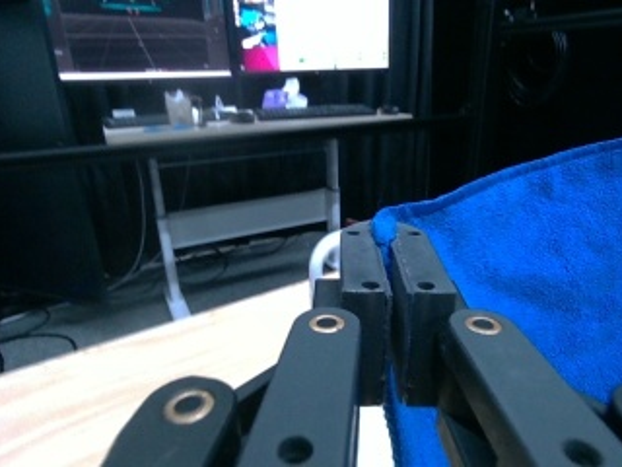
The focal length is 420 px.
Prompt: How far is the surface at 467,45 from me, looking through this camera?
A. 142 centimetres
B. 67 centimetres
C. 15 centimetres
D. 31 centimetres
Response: A. 142 centimetres

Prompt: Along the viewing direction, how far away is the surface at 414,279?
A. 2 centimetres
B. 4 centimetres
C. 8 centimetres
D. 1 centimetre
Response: C. 8 centimetres

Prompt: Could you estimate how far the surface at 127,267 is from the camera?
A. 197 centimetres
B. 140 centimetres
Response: A. 197 centimetres

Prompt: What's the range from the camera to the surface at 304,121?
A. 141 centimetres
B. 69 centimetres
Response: A. 141 centimetres

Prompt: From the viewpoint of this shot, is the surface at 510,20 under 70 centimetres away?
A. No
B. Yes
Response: A. No

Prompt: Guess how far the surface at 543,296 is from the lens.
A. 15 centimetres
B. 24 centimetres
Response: A. 15 centimetres

